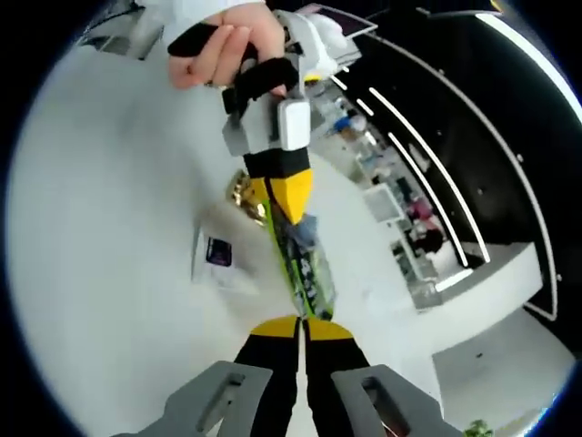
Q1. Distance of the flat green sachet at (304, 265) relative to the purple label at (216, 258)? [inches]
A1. It's about 3.1 inches.

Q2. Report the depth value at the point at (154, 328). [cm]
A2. 7.6 centimetres.

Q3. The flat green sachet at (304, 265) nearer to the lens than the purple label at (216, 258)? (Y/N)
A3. N

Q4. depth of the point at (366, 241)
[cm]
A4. Its depth is about 53.3 centimetres.

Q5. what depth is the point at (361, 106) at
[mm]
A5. Roughly 3578 millimetres.

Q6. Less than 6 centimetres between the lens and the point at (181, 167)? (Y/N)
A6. N

